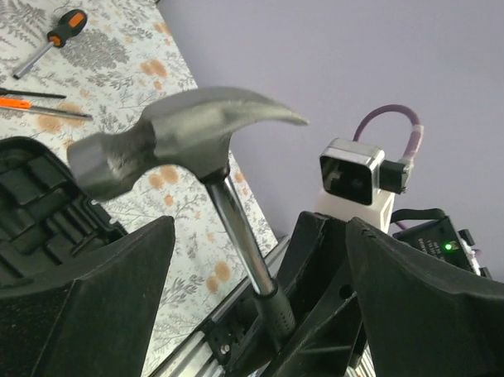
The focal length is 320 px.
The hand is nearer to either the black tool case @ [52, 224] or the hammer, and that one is the hammer.
